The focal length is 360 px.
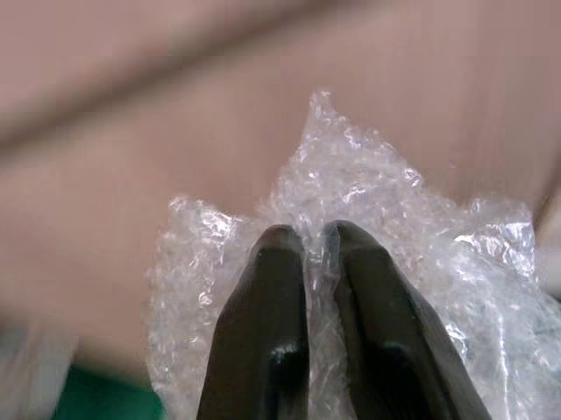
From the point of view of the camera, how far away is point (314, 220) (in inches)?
3.98

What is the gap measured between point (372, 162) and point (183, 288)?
0.248 ft

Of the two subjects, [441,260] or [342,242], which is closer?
[342,242]

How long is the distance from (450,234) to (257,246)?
0.228 ft

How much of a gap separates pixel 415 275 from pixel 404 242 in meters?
0.01

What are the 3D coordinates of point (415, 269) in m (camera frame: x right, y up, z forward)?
(0.039, -0.018, 0.104)

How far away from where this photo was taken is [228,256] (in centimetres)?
11.6

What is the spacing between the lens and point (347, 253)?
0.249ft

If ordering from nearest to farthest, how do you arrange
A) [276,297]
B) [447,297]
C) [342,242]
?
[276,297], [342,242], [447,297]

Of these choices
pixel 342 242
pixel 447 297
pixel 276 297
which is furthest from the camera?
pixel 447 297

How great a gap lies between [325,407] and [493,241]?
0.08 m

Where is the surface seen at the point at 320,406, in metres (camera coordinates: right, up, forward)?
(0.008, -0.041, 0.072)

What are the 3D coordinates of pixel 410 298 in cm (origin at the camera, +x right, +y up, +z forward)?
(2.3, -1.7, 6.5)

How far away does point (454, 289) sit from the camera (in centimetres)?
10.5

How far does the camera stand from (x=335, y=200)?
111 millimetres

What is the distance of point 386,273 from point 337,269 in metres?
0.02

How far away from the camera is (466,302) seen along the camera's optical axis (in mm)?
103

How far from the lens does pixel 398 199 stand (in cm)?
11.7

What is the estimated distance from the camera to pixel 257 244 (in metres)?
0.08

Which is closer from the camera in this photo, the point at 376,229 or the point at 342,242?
the point at 342,242

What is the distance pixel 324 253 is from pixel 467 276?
0.160 ft

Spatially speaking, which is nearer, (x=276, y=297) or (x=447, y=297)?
(x=276, y=297)

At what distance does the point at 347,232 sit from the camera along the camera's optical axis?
8.6 centimetres
